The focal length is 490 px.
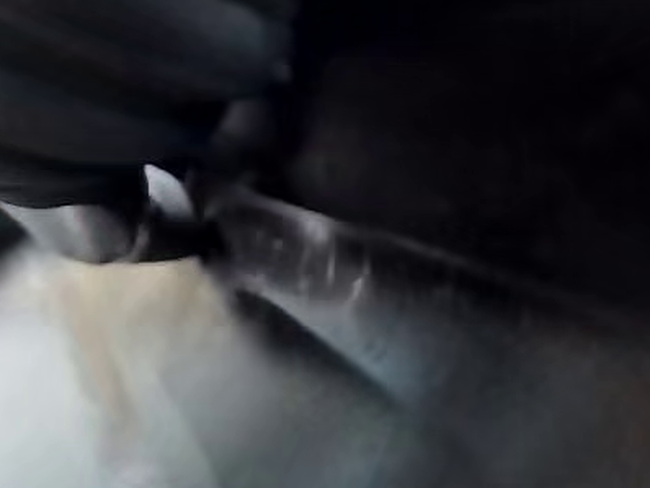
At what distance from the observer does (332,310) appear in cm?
9.4

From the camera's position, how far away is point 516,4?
70mm

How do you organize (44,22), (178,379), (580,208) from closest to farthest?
(44,22), (580,208), (178,379)

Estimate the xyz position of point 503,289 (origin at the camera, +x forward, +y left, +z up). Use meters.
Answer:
(0.074, -0.027, -0.007)

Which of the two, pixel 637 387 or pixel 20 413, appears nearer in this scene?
pixel 637 387

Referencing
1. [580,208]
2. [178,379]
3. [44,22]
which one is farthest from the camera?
[178,379]

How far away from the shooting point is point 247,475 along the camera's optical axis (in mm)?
85

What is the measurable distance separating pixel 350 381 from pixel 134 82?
0.186ft

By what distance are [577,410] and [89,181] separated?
7.7 centimetres

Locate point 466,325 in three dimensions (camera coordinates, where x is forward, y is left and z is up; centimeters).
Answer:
(7.6, -2.2, -1.3)

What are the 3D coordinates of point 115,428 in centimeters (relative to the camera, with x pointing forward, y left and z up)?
(10.6, 4.1, -3.7)

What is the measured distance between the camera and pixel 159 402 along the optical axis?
10.6 cm

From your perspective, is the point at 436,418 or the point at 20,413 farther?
the point at 20,413

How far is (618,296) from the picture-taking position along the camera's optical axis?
0.06 m

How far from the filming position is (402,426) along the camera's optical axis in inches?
2.95

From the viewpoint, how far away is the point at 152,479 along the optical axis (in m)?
0.09

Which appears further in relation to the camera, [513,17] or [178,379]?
[178,379]

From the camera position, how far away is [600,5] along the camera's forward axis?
6.4 cm

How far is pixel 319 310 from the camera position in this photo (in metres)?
0.10

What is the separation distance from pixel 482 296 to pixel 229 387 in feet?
0.17

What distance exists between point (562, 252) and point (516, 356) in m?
0.02

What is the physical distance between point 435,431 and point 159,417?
59 mm

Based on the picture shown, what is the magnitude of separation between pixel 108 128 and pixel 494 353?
0.06 meters
